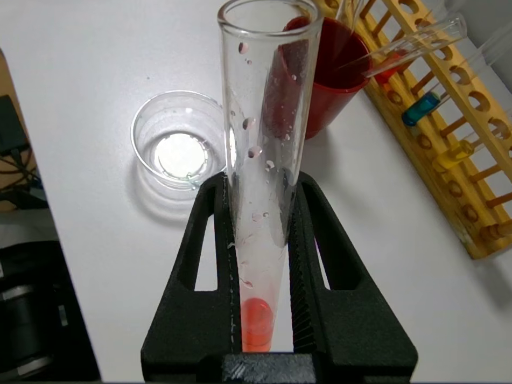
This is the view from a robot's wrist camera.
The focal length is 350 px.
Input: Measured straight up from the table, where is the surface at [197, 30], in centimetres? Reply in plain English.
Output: Its height is 0.0 centimeters.
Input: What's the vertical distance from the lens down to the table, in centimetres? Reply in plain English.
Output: It's 29.1 centimeters up.
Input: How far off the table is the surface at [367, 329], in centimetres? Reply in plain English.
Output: Its height is 19.1 centimeters.
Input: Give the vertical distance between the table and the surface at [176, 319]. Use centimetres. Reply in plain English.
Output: It's 17.3 centimeters up.
